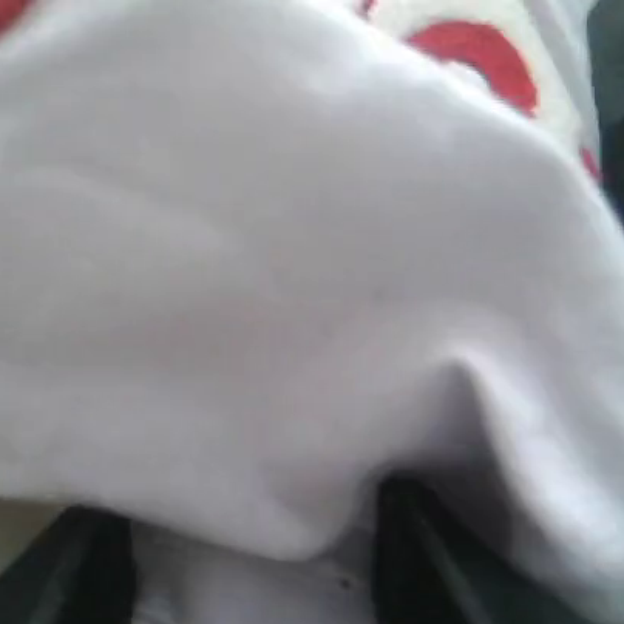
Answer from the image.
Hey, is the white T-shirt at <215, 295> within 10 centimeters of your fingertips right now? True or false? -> true
